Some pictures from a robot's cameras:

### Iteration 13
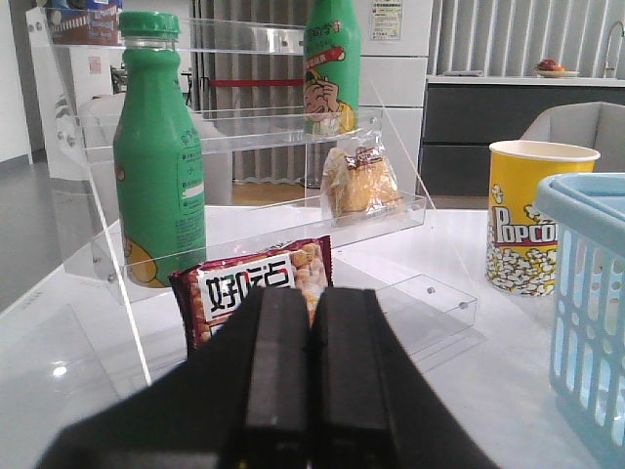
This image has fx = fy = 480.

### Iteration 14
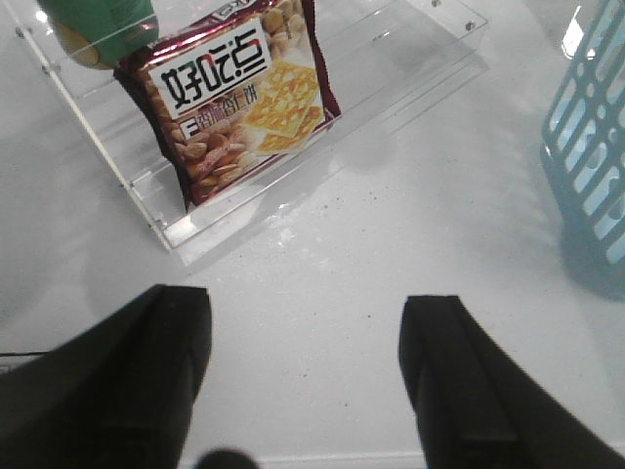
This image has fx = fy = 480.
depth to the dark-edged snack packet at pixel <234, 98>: 33 cm.
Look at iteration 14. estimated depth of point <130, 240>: 37 cm.
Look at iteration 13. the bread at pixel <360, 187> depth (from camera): 50 cm.
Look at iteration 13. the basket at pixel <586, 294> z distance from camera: 35 cm.
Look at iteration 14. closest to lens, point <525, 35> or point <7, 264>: Point <7, 264>.
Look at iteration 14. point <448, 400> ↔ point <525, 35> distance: 49 cm.
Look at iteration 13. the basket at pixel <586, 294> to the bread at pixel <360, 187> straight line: 23 cm.
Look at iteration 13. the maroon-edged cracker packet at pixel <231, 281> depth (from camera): 36 cm.
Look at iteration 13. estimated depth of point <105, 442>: 6 cm.
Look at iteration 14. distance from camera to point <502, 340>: 33 cm.
